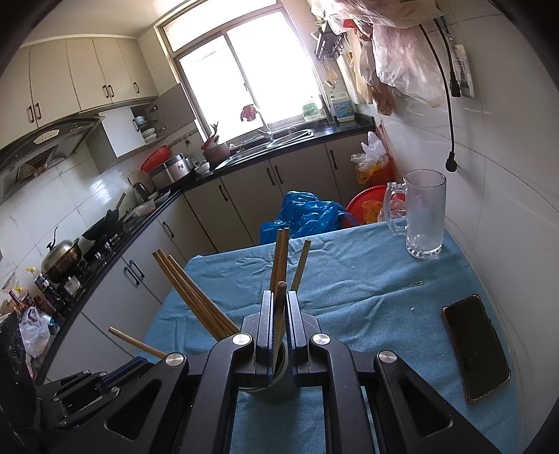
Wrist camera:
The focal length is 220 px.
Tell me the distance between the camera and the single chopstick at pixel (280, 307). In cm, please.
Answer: 12.6cm
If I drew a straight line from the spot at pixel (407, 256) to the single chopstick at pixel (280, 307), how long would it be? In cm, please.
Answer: 35.0cm
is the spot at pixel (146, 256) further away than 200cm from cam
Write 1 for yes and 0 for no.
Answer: 0
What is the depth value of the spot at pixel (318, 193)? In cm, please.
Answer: 139.4cm
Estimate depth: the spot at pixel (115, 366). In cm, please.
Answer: 70.2cm
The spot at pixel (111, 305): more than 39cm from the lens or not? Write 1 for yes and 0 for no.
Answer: 1
